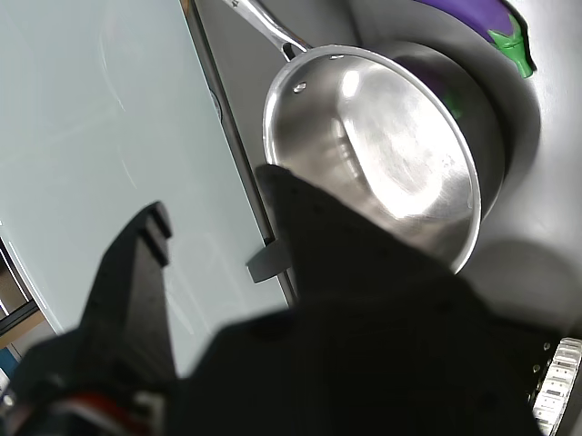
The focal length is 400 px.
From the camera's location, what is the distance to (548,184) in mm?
268

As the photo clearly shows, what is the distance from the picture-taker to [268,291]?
0.67 m

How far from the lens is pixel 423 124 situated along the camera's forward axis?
1.115 ft

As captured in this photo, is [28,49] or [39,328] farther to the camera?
[39,328]

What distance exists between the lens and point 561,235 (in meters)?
0.28

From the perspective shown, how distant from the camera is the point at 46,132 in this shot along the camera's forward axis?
0.40 metres

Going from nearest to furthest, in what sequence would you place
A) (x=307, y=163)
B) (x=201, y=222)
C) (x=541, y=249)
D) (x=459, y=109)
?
1. (x=459, y=109)
2. (x=541, y=249)
3. (x=307, y=163)
4. (x=201, y=222)

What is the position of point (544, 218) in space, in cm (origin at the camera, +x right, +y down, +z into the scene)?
(23.5, -0.2, 28.5)

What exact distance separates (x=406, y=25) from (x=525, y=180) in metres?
0.17

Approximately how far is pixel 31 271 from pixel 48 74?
25.4 centimetres

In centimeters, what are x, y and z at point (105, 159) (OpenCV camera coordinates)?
(-22.7, -7.9, 46.0)

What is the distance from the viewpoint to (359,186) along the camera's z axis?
41.2 cm

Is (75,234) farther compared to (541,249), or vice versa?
(75,234)

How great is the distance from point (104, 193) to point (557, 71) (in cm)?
51.4

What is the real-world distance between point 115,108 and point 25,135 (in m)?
0.13

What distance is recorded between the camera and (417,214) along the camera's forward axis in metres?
0.39

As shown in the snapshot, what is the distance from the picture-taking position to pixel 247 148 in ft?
1.88

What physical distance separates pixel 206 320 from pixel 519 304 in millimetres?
459

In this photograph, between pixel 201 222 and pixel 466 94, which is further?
pixel 201 222

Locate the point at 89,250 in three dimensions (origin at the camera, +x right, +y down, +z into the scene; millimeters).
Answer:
(-251, 39, 462)

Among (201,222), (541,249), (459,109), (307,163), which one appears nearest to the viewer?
(459,109)

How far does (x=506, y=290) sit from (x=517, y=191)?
0.379 feet

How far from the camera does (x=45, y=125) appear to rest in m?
0.40
